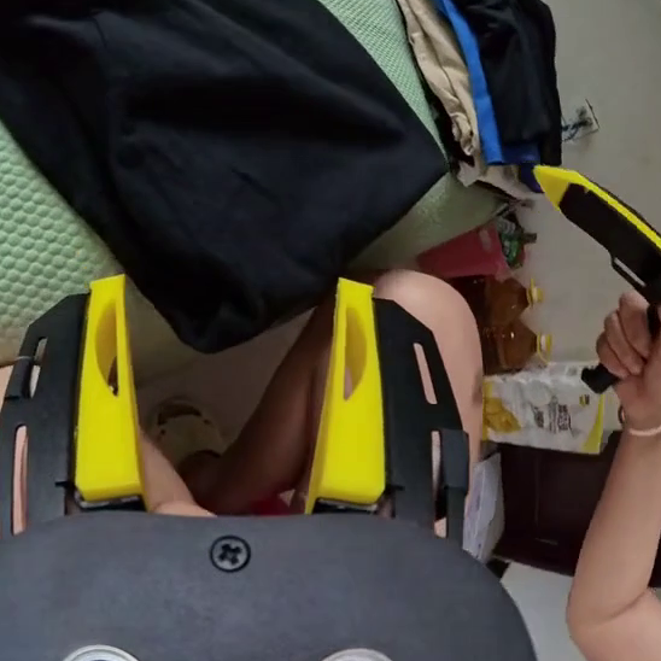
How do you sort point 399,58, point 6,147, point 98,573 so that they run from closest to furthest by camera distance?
point 98,573 < point 6,147 < point 399,58

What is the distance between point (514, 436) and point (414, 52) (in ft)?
4.841

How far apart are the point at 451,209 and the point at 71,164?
1.553 ft

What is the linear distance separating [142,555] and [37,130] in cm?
22.3

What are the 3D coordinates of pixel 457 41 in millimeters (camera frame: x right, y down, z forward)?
(195, -361, 336)

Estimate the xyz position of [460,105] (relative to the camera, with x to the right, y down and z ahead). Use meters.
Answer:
(0.177, -0.265, 0.355)

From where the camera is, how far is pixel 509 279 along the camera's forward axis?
3.954 feet

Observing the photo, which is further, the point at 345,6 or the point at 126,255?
the point at 345,6

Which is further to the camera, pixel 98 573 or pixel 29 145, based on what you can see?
pixel 29 145

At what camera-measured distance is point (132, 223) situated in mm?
170

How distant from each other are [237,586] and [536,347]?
149.1cm

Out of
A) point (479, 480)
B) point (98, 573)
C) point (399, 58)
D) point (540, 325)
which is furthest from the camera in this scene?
point (479, 480)

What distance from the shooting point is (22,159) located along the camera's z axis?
4.81 inches

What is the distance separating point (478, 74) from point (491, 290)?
40.84 inches

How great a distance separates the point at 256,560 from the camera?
4.9cm

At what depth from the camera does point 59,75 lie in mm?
123

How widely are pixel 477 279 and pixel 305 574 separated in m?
1.425

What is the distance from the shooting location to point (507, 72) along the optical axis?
1.009 ft

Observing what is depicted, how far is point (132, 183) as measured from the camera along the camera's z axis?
159 millimetres

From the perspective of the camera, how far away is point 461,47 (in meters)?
0.328

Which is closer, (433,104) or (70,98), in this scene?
(70,98)

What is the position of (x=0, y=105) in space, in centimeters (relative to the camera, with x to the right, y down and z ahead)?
(-19.1, -13.6, 10.6)

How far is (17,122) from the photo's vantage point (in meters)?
0.115
